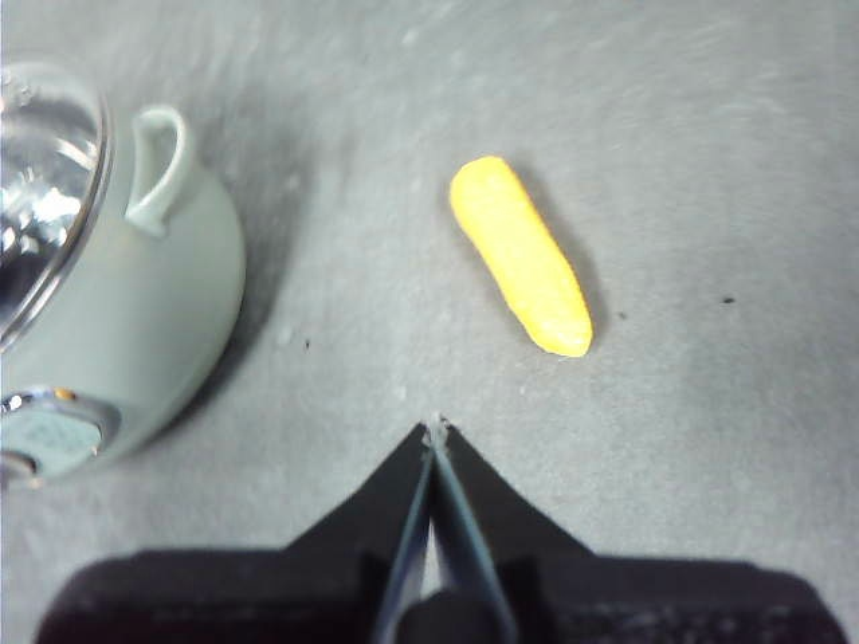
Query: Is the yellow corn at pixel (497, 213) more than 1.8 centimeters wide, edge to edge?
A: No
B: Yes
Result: B
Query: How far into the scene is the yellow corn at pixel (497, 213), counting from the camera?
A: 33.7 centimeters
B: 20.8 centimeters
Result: A
